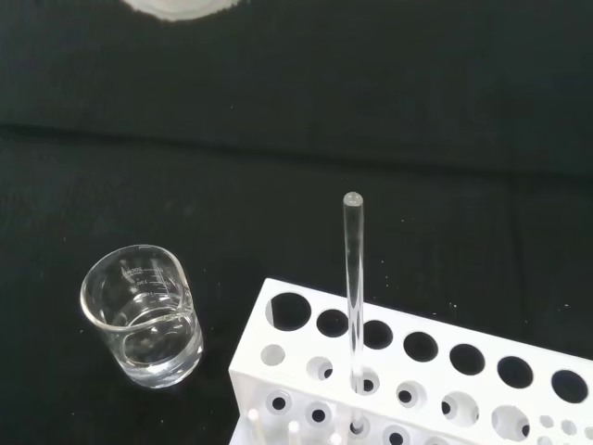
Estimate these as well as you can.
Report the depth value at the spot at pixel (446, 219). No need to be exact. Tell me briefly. About 53 cm.
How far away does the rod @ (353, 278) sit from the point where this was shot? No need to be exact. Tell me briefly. It's about 26 cm away.
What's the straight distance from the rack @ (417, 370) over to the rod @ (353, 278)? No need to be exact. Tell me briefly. They're about 12 cm apart.
